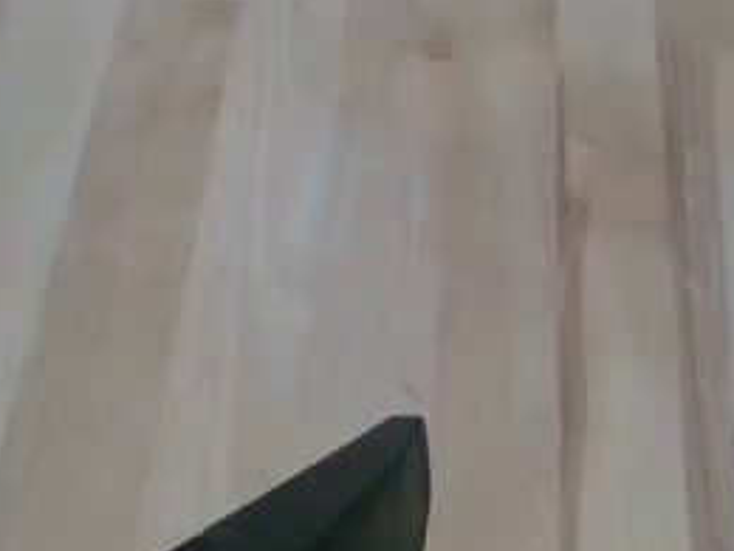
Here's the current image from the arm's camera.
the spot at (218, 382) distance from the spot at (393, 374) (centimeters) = 6.0
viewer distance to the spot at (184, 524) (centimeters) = 31.6
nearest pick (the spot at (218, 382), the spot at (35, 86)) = spot at (218, 382)
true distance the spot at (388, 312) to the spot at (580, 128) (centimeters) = 11.9
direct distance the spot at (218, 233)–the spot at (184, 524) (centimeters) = 10.9
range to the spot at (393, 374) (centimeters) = 33.8
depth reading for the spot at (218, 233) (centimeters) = 36.7
